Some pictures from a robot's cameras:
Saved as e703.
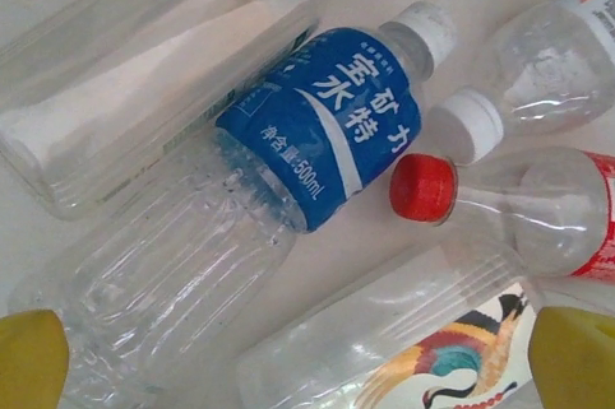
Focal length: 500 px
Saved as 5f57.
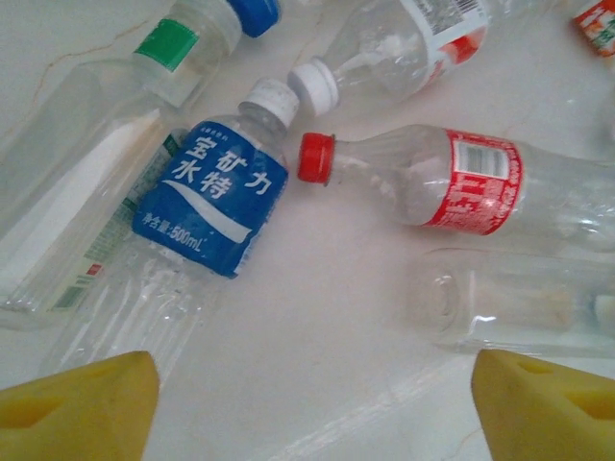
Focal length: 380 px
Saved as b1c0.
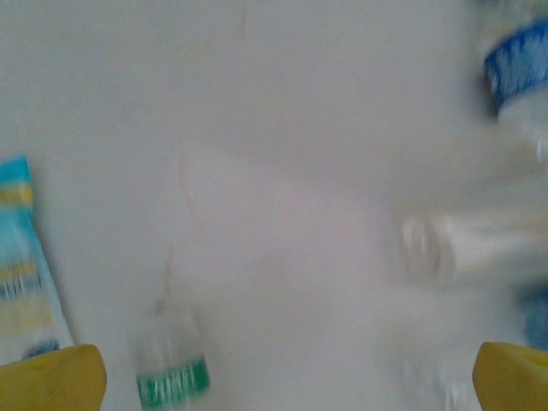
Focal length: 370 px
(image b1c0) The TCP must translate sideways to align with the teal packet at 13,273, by 17.5 centimeters to the left.
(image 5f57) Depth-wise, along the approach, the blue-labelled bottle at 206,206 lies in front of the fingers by 9.8 centimeters.
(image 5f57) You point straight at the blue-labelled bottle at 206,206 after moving 5.1 centimeters to the left and 0.4 centimeters up.
